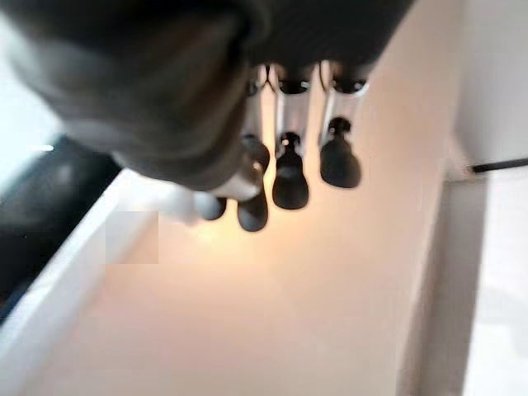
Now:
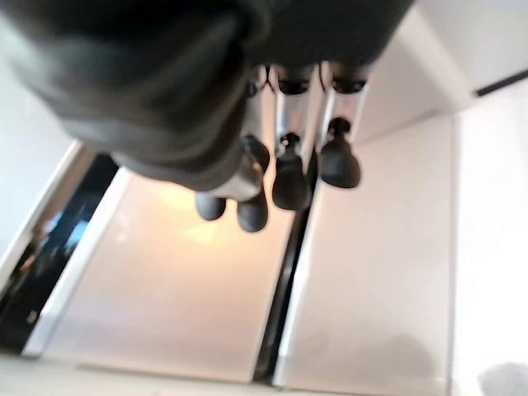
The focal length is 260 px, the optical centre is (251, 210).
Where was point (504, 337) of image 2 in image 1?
out of view
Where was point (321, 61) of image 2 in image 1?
on the gripper
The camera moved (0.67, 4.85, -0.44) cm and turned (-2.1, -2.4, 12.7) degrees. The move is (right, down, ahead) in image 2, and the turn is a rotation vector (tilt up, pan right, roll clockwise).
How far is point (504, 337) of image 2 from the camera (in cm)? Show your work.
Match in image 1: out of view, so can't triangulate
Estimated depth ≈ 58.4 cm
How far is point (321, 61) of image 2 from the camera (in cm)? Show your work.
Match in image 1: it moves with the camera, so can't triangulate
Estimated depth ≈ 8.5 cm
